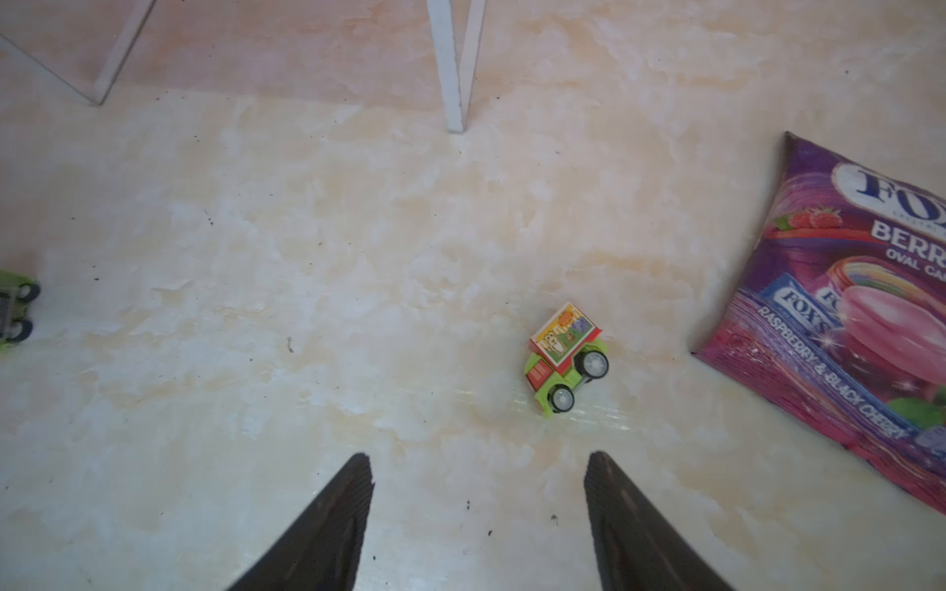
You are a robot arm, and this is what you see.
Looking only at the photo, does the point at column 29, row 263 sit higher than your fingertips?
Yep
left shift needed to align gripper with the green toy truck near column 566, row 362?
Nope
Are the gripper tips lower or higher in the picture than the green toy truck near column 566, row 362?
Lower
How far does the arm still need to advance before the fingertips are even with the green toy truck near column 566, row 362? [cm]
7.0 centimetres
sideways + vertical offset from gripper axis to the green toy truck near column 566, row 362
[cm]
Right 4.7 centimetres; down 2.2 centimetres
